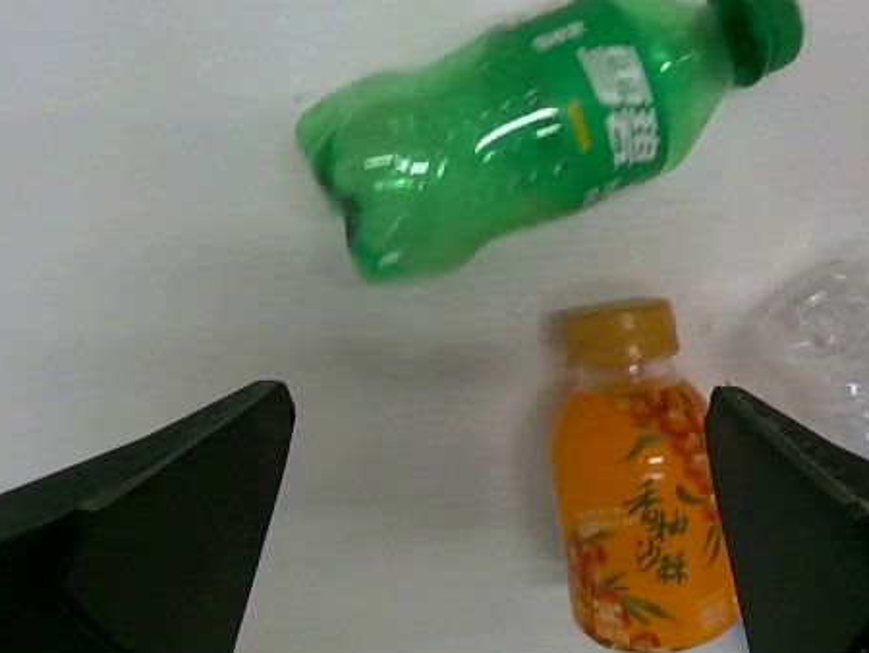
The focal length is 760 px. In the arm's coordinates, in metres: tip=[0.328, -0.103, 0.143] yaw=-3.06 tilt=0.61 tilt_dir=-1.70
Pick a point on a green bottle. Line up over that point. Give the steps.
Green bottle: at (578, 101)
Spot straight below the gripper: (456, 257)
Offset right in the picture ≈ 0.031 m
Offset up in the picture ≈ 0.056 m
Picture right, in the arm's axes = (cos(yaw), sin(yaw)) = (cos(-3.06), sin(-3.06)) = (-0.997, -0.082)
Picture up, in the arm's axes = (-sin(yaw), cos(yaw)) = (0.082, -0.997)
Move = offset right * picture right + offset up * picture up = 0.031 * (-0.997, -0.082) + 0.056 * (0.082, -0.997) = (-0.026, -0.058) m
Target = tip + move = (0.328, -0.103) + (-0.026, -0.058) = (0.302, -0.161) m
Distance to move = sqrt((-0.026)^2 + (-0.058)^2) = 0.064 m
Lined up before the move (within 0.02 m)? 0.064 >= 0.02, so no
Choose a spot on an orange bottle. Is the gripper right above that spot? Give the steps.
Orange bottle: at (649, 578)
Spot straight below the gripper: (456, 257)
Offset right in the picture ≈ 0.057 m
Offset up in the picture ≈ -0.094 m
Picture right, in the arm's axes = (cos(yaw), sin(yaw)) = (cos(-3.06), sin(-3.06)) = (-0.997, -0.082)
Picture up, in the arm's axes = (-sin(yaw), cos(yaw)) = (0.082, -0.997)
Move = offset right * picture right + offset up * picture up = 0.057 * (-0.997, -0.082) + (-0.094) * (0.082, -0.997) = (-0.065, 0.089) m
Target = tip + move = (0.328, -0.103) + (-0.065, 0.089) = (0.263, -0.014) m
Distance to move = sqrt((-0.065)^2 + 0.089^2) = 0.110 m
Lined up (within 0.02 m)? 0.110 >= 0.02, so no
